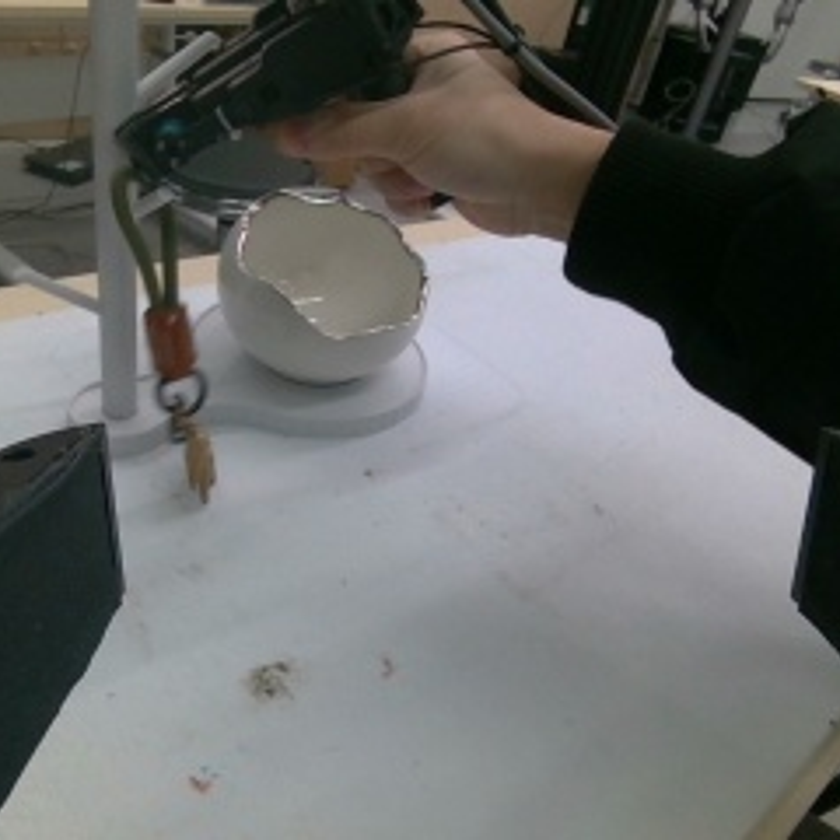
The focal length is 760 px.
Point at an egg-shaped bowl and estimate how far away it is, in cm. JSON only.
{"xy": [323, 292], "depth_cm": 53.4}
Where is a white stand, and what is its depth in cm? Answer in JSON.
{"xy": [106, 225], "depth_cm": 37.5}
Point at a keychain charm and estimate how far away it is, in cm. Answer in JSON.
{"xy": [201, 460], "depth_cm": 40.9}
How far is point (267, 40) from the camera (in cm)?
31.7
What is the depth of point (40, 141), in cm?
242.6
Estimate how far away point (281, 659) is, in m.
0.349
